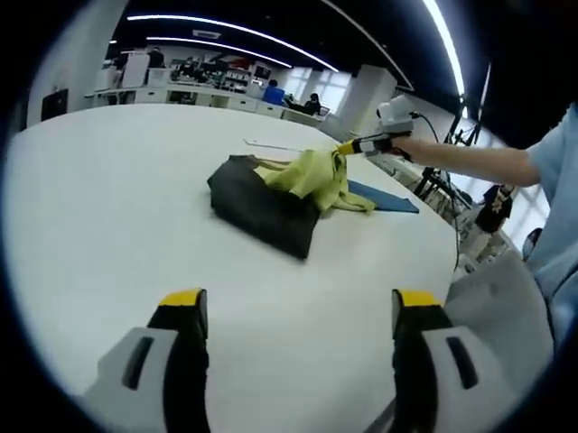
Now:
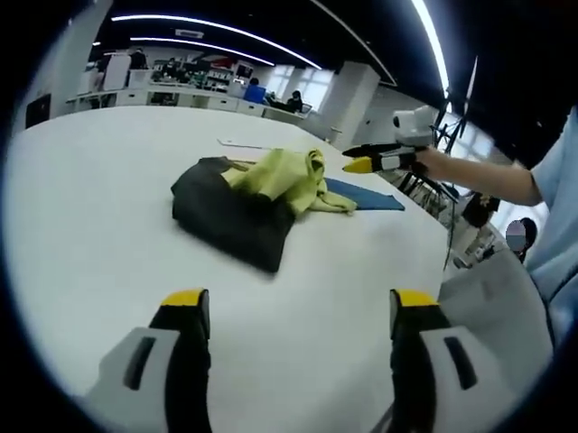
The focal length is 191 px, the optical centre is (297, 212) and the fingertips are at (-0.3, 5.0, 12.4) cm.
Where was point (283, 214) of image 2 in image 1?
[311, 210]
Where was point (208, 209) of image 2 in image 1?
[246, 203]
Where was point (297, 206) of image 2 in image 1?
[322, 203]
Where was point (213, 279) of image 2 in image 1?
[249, 266]
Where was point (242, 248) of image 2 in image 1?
[277, 238]
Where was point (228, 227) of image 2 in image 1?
[265, 220]
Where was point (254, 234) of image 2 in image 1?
[286, 227]
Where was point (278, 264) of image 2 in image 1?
[307, 254]
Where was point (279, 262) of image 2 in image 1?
[308, 252]
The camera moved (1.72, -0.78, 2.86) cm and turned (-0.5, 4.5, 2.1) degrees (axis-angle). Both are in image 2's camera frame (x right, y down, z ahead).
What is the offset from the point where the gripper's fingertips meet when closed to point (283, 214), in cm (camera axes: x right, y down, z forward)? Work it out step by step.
Same point in image 1: (311, 210)
Lens distortion: small
With the camera's turn undone = (311, 210) rotated by (0.5, -4.5, -2.1) degrees = (296, 208)
Disparity in x = 296 - 283 = 13 px
Pixels from centre = 296 - 297 = -1 px
Depth = (focal length * move right - pixels from centre * move ahead) / disparity = (191 * 1.72 - (-1) * 2.86) / 13 = (328.52 - (-2.86)) / 13 = 331.38 / 13 = 25.5 cm
Right of the camera = (x - centre x) * depth / focal length = (283 - 297) * 25.5 / 191 = -1.9 cm
Down from the camera = (y - centre y) * depth / focal length = (214 - 212) * 25.5 / 191 = 0.3 cm
From the fingertips = (right, down, depth) - fingertips = (-1.9, 0.3, 25.5) - (-0.3, 5.0, 12.4) = (-1.6, -4.7, 13.1) cm
Between the fingers? no
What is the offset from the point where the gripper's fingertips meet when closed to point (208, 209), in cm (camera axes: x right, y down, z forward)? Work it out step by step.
Same point in image 1: (246, 203)
Lens distortion: too large to triangulate
Estimated depth ≈ 19.7 cm
Right of the camera ≈ -10.0 cm
Down from the camera ≈ -0.3 cm
From the fingertips = (right, down, depth) - fingertips = (-10.0, -0.3, 19.7) - (-0.3, 5.0, 12.4) = (-9.7, -5.3, 7.3) cm
Between the fingers? no
